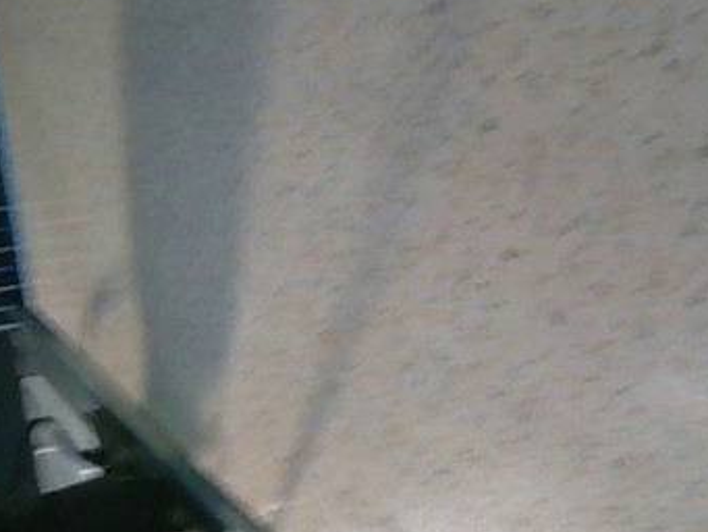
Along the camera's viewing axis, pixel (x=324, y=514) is 36.1 cm out.
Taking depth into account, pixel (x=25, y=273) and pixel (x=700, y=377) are 65.0 cm apart.
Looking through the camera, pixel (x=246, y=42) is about 33.8 cm away.
